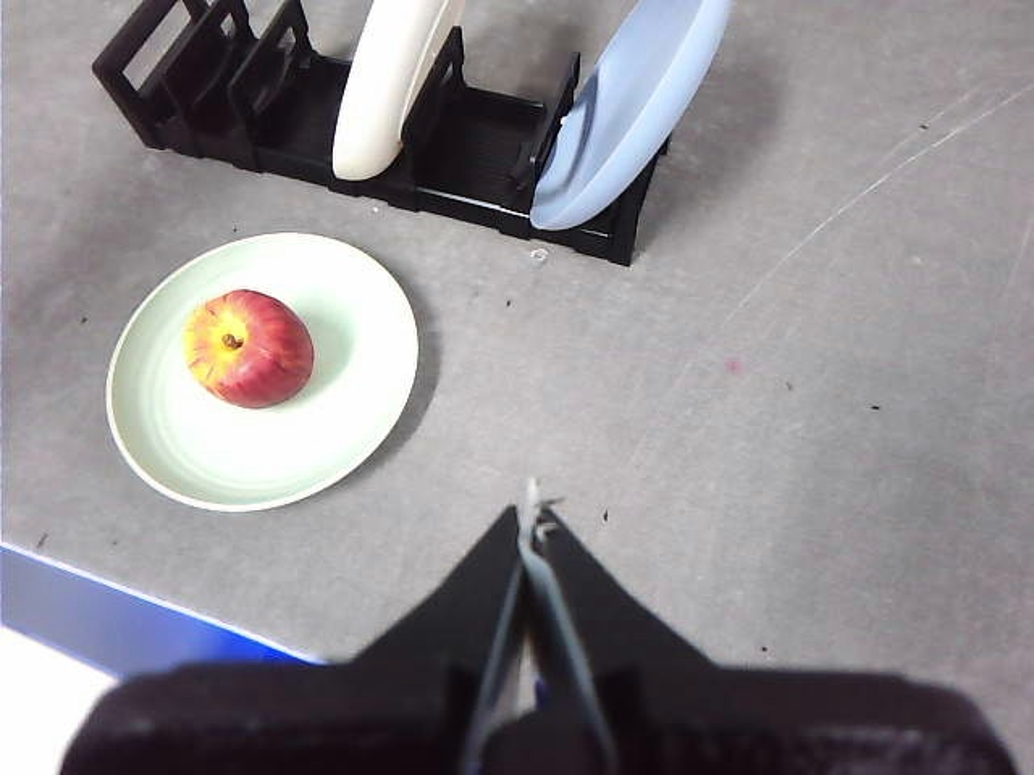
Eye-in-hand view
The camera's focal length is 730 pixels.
**Question:** distance camera the apple @ (249, 351)
Measure in meters.
**Answer:** 0.423 m.

**Question:** Confirm or deny: the apple @ (249, 351) is wider than 0.098 m. Yes or no?
**Answer:** No.

**Question:** is the plate @ (210, 452) thinner than 0.4 m across
Yes or no?
**Answer:** Yes.

**Question:** Where along the depth axis is the plate @ (210, 452), counting from the camera? Measure in meters.
**Answer:** 0.463 m.

